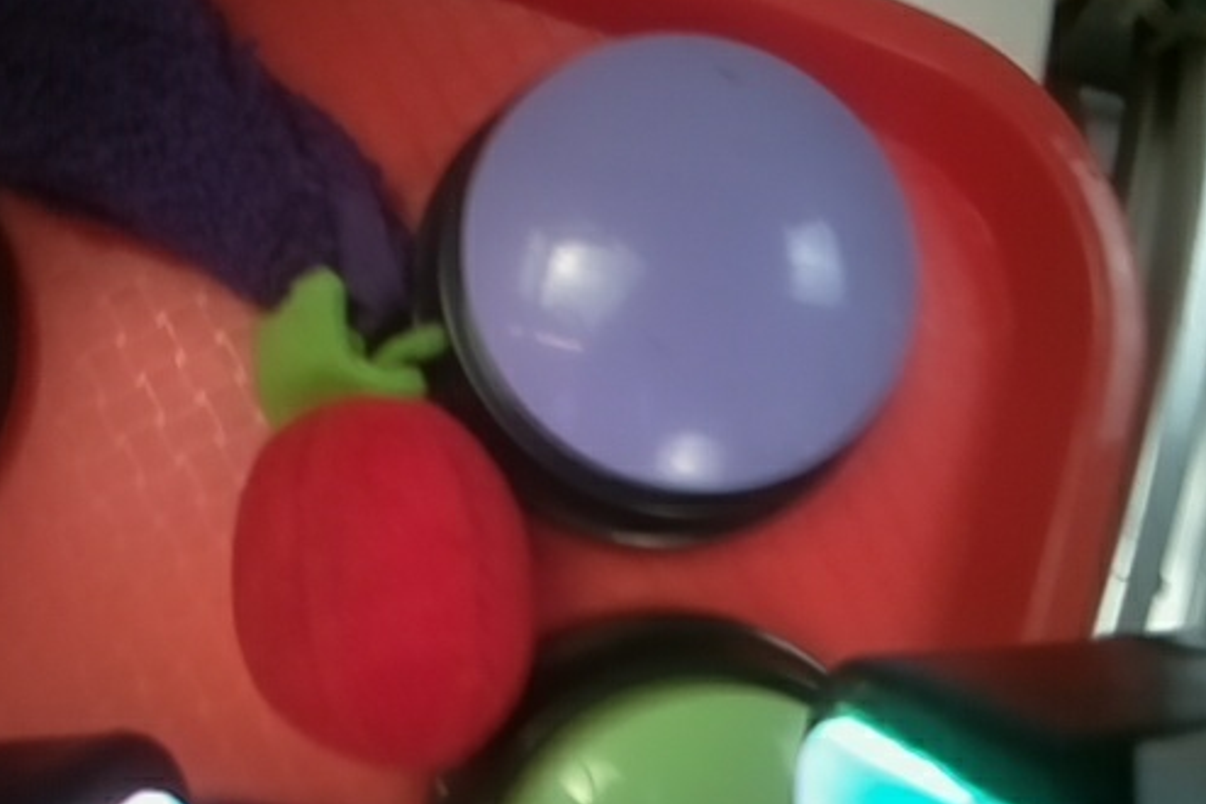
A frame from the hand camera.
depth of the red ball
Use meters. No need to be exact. 0.10 metres
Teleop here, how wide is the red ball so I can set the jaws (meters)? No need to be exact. 0.04 metres
